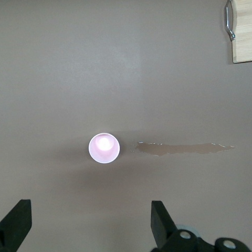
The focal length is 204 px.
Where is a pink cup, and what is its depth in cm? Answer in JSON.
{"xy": [104, 148], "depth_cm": 57.8}
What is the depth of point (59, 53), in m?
0.552
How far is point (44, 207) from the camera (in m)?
0.614
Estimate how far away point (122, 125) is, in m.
0.578
